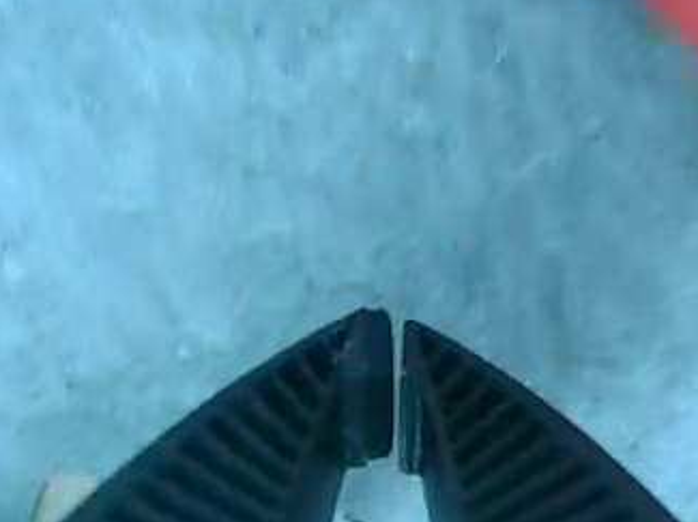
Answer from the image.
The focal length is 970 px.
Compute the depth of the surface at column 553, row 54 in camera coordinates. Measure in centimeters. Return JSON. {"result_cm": 18.7}
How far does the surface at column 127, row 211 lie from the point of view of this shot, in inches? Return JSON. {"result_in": 8.7}
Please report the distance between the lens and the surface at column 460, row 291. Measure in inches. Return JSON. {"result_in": 8.7}
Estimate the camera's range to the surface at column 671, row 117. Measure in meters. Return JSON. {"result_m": 0.190}
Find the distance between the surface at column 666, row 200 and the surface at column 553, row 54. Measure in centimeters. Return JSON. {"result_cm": 4.2}
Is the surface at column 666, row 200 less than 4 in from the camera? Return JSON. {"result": false}
